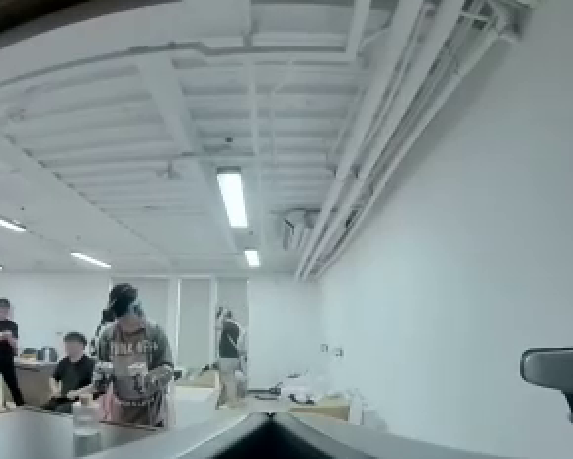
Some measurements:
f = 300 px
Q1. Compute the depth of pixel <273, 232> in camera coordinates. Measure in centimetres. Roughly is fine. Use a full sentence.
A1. From the lens, pixel <273, 232> is about 431 cm away.

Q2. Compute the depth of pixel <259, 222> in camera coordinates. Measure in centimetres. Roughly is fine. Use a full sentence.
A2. From the lens, pixel <259, 222> is about 397 cm away.

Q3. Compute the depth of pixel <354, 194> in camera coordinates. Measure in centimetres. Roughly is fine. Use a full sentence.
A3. From the lens, pixel <354, 194> is about 248 cm away.

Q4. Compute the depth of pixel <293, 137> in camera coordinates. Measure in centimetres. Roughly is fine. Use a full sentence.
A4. From the lens, pixel <293, 137> is about 237 cm away.

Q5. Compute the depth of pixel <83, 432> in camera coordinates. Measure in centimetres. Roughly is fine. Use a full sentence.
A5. From the lens, pixel <83, 432> is about 52 cm away.

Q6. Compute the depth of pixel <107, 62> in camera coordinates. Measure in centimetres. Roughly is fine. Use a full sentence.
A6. From the lens, pixel <107, 62> is about 125 cm away.

